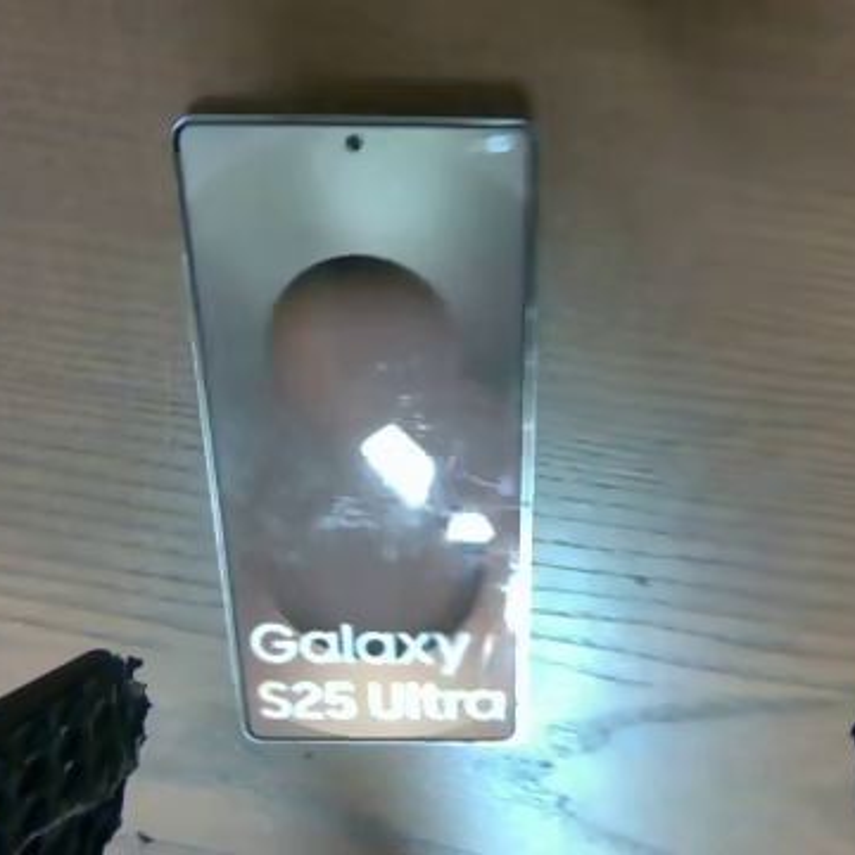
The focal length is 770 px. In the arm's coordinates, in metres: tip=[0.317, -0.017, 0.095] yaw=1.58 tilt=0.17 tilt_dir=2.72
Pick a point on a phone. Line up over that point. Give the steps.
Phone: at (371, 428)
Spot straight below the gripper: (476, 450)
Error right in the image ≈ -0.025 m
Error up in the image ≈ 0.005 m
Image right, in the arm's axes = (cos(yaw), sin(yaw)) = (cos(1.58), sin(1.58)) = (-0.009, 1.000)
Image up, in the arm's axes = (-sin(yaw), cos(yaw)) = (-1.000, -0.009)
Move = error right · image right + error up · image up = -0.025 · (-0.009, 1.000) + 0.005 · (-1.000, -0.009) = (-0.005, -0.025) m
New position = tip + move = (0.317, -0.017) + (-0.005, -0.025) = (0.312, -0.042) m
Distance to move = √((-0.005)² + (-0.025)²) = 0.025 m
Lined up already (within 0.02 m)? 0.025 ≥ 0.02, so no
